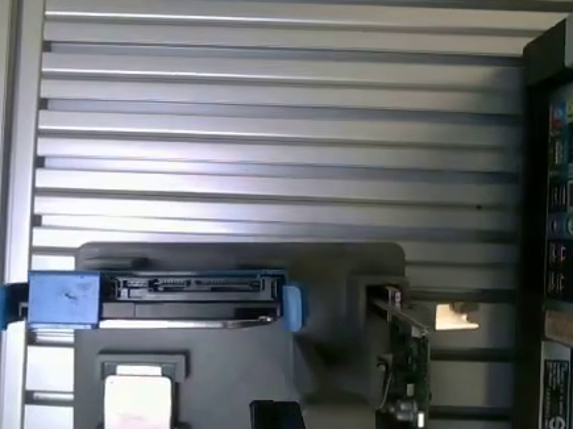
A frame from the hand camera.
**how far is the gpu located at (x=405, y=369) from the spot at pixel (x=32, y=320) in real life
Answer in a sentence.**
My estimate is 199 mm.

**how far is the spot at pixel (x=224, y=30) from the spot at pixel (x=262, y=159) in real life
Answer in a sentence.**
My estimate is 93 mm.

**how far is the spot at pixel (x=40, y=290) from the spot at pixel (x=360, y=145) in real life
Answer in a sentence.**
My estimate is 239 mm.

**how far is the spot at pixel (x=269, y=342) from the spot at pixel (x=535, y=428) in real life
Answer in a sentence.**
My estimate is 177 mm.

**What distance separates the gpu located at (x=405, y=369) from the camera? Tell me briefly.**
292 mm, roughly.

